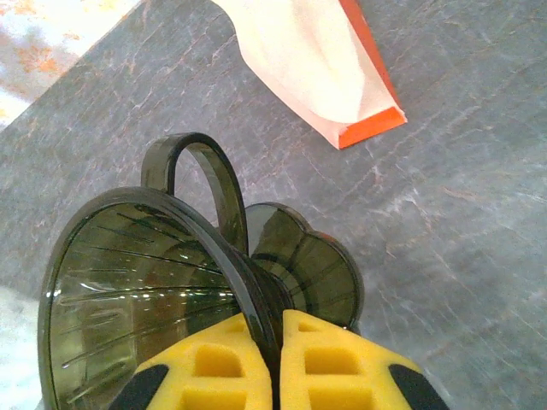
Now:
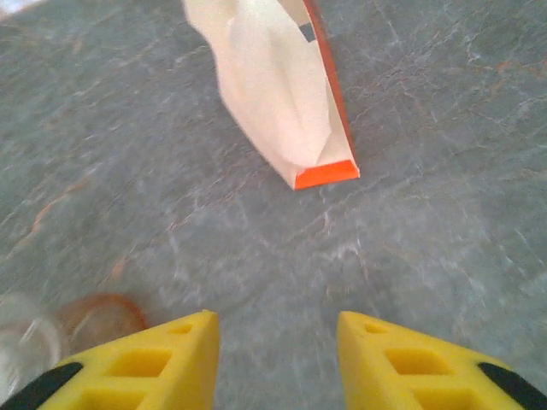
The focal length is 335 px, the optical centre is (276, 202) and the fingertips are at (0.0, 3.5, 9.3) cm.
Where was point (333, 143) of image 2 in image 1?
[371, 92]
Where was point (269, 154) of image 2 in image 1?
[307, 115]
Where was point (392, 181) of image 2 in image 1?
[445, 118]
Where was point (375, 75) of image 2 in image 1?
[410, 13]
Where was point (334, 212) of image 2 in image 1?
[384, 164]
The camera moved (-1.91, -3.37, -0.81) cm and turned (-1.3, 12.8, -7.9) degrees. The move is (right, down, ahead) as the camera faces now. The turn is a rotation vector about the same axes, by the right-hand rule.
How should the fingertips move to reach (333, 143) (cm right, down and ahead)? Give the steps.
Match in image 1: (371, 92)
Lens distortion: small
Corrected for the turn = (371, 92) rotated by (1.3, -12.8, 7.9) degrees = (308, 97)
Disparity in y = 97 − 143 = -46 px
Pixels from centre = 97 − 202 = -105 px
Depth = (focal length × move down − pixels from centre × move ahead) / disparity = (335 × (-3.37) − (-105) × (-0.81)) / (-46) = (-1128.95 − 85.05) / (-46) = -1214 / (-46) = 26.4 cm
Right of the camera = (x − centre x) × depth / focal length = (333 − 276) × 26.4 / 335 = 4.5 cm
Down from the camera = (y − centre y) × depth / focal length = (143 − 202) × 26.4 / 335 = -4.6 cm
Offset = (right, down, depth) − fingertips = (4.5, -4.6, 26.4) − (0.0, 3.5, 9.3) = (4.5, -8.1, 17.1) cm
Is that point where the fingertips would close? no
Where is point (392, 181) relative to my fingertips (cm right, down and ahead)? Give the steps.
Match in image 1: (445, 118)
Lens distortion: small
Corrected for the turn = (445, 118) rotated by (1.3, -12.8, 7.9) degrees = (369, 135)
Disparity in y = 135 − 181 = -46 px
Pixels from centre = 135 − 202 = -67 px
Depth = (focal length × move down − pixels from centre × move ahead) / disparity = (335 × (-3.37) − (-67) × (-0.81)) / (-46) = (-1128.95 − 54.27) / (-46) = -1183.22 / (-46) = 25.7 cm
Right of the camera = (x − centre x) × depth / focal length = (392 − 276) × 25.7 / 335 = 8.9 cm
Down from the camera = (y − centre y) × depth / focal length = (181 − 202) × 25.7 / 335 = -1.6 cm
Offset = (right, down, depth) − fingertips = (8.9, -1.6, 25.7) − (0.0, 3.5, 9.3) = (8.9, -5.1, 16.4) cm
Is that point where the fingertips would close? no
